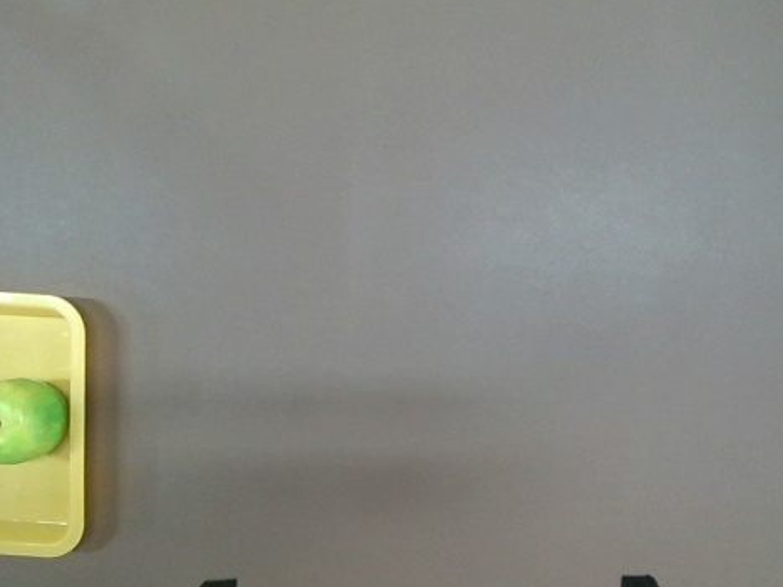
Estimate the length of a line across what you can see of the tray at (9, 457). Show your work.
Real span: about 26.5 cm
Edge pixels: (9, 294), (9, 554)
Apparent span = 554 - 294 = 260 px
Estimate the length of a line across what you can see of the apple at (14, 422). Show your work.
Real span: about 8.0 cm
Edge pixels: (10, 379), (19, 462)
Apparent span = sqrt((19 - 10)^2 + (462 - 379)^2) = 83 px
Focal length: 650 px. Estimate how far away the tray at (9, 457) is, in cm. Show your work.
Distance from the camera = focal length * real span / apparent span = 650 * 26.5 / 260 = 66.2 cm
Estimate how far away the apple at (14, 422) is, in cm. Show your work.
Distance from the camera = focal length * real span / apparent span = 650 * 8.0 / 83 = 62.7 cm
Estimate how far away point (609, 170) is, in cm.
62.5
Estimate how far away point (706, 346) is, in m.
0.639
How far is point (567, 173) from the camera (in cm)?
62.6
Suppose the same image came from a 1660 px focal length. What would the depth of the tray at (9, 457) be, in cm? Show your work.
Distance from the camera = focal length * real span / apparent span = 1660 * 26.5 / 260 = 169.2 cm
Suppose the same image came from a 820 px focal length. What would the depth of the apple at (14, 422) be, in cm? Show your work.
Distance from the camera = focal length * real span / apparent span = 820 * 8.0 / 83 = 79.0 cm
